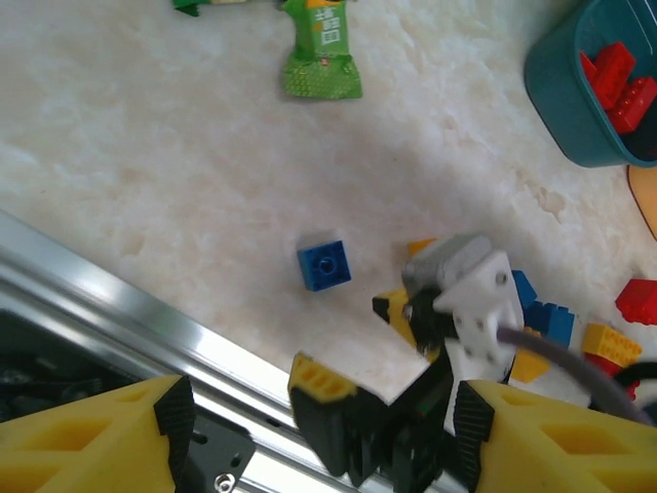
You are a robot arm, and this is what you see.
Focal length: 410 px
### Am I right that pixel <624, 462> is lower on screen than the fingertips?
Yes.

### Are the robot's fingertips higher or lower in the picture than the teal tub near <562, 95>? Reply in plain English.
In the picture, the robot's fingertips appear lower than the teal tub near <562, 95>.

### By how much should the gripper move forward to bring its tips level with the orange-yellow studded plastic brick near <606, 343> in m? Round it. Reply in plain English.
The fingertips would come level with the orange-yellow studded plastic brick near <606, 343> after a forward move of 0.27 metres.

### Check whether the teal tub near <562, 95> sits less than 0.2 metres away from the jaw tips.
no

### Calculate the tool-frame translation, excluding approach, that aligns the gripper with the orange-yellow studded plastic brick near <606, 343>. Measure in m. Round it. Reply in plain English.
In the gripper's frame, pointing the fingers straight at the orange-yellow studded plastic brick near <606, 343> calls for a shift of 0.30 metres right and 0.20 metres down.

